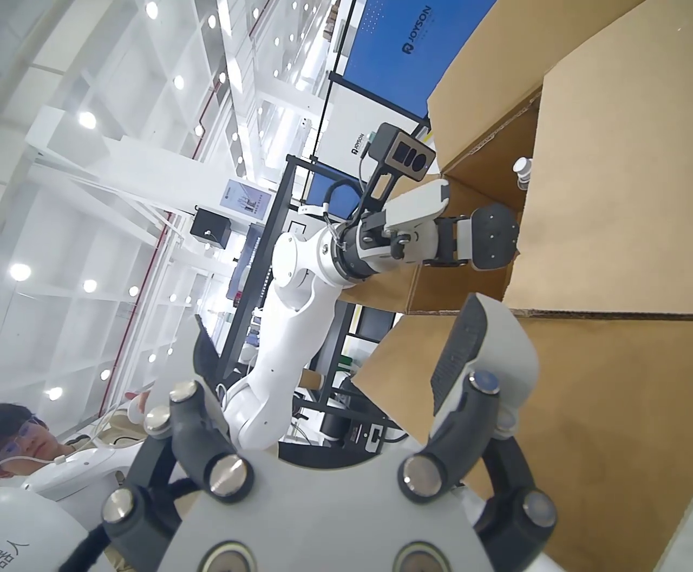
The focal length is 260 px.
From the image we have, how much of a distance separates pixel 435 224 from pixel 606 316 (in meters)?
0.146

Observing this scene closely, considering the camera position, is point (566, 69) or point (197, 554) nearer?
point (197, 554)

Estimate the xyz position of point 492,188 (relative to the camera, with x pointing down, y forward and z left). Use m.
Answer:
(-0.153, 0.394, -0.237)

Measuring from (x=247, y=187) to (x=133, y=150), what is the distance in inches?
60.13

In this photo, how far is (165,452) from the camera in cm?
7.4

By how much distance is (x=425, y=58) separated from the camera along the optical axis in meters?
1.832

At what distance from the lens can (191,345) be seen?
97 millimetres

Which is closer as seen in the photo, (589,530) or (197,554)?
(197,554)

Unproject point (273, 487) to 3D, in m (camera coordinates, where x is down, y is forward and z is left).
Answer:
(0.042, 0.054, 0.014)

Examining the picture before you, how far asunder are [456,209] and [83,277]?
499.2 cm

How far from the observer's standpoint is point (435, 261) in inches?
10.00

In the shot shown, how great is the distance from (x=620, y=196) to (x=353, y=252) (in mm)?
200

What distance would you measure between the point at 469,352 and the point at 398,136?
0.750 ft

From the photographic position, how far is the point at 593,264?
6.03 inches

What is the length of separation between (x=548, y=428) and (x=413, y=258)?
154 mm

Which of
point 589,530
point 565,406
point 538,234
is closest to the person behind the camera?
point 589,530

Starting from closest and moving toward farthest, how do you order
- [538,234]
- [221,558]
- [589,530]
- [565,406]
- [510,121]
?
[221,558], [589,530], [565,406], [538,234], [510,121]

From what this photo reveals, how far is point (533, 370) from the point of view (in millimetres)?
75

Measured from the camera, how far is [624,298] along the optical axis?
0.133 m

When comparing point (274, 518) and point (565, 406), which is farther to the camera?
point (565, 406)

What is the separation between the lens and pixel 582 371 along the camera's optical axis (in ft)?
0.449

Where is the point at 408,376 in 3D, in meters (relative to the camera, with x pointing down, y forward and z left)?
(0.089, 0.256, -0.066)

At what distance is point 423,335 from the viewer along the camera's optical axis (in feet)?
0.942
